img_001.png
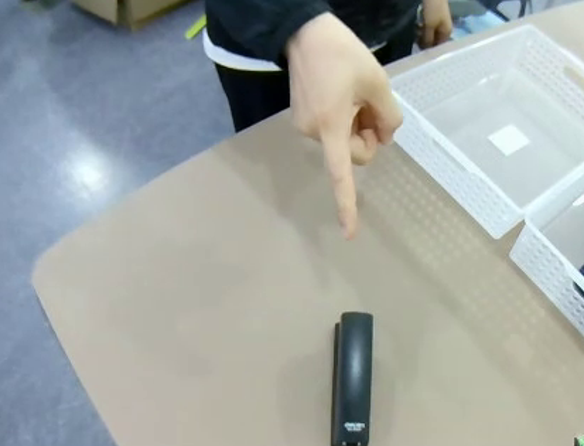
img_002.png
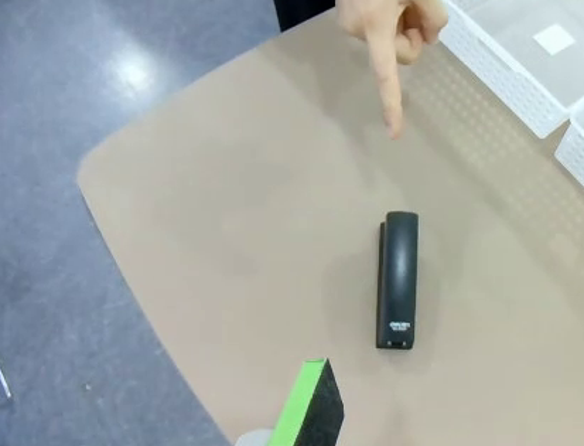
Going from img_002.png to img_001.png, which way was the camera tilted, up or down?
Up.
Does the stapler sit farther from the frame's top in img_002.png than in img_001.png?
No.
